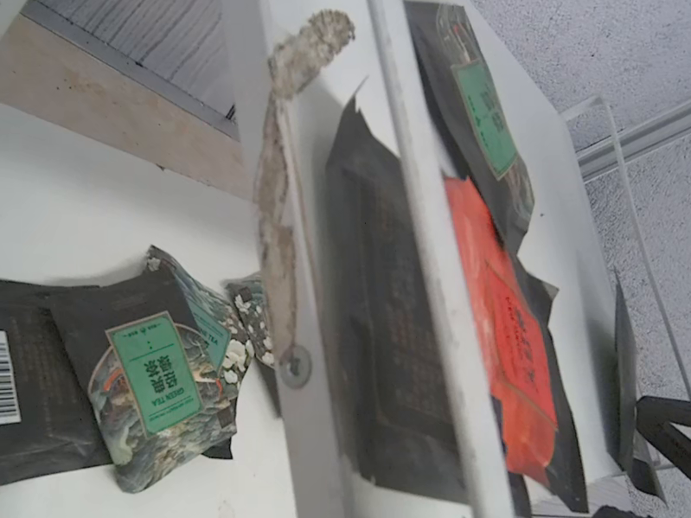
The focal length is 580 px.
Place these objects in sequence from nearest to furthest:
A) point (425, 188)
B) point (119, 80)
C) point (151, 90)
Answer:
point (425, 188) → point (119, 80) → point (151, 90)

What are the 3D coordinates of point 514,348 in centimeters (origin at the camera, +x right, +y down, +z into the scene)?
(4.6, 2.4, 16.4)

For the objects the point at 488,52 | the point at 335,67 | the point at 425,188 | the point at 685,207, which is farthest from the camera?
the point at 685,207

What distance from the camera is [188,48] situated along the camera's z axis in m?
0.597

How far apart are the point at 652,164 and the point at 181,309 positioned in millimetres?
770

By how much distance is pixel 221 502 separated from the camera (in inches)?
11.02

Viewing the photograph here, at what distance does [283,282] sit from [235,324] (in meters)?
0.221

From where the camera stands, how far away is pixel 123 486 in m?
0.238

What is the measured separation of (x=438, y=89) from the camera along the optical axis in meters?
0.187

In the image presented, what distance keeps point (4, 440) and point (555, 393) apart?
0.652 ft

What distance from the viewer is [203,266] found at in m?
0.328

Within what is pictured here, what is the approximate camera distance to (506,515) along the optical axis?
0.288ft

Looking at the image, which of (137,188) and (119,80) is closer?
(137,188)

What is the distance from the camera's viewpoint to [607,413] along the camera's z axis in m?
0.249

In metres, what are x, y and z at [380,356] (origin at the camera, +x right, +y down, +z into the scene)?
(0.006, 0.018, 0.111)

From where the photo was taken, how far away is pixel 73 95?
1.639ft

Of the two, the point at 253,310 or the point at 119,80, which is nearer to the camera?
the point at 253,310

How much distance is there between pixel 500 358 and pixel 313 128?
7.1cm

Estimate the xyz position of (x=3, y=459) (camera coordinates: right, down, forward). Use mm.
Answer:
(-130, 71, 200)

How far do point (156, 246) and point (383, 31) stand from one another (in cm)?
22.5

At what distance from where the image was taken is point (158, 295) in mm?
280

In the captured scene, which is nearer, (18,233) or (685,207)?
(18,233)

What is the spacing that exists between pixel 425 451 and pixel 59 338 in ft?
0.610
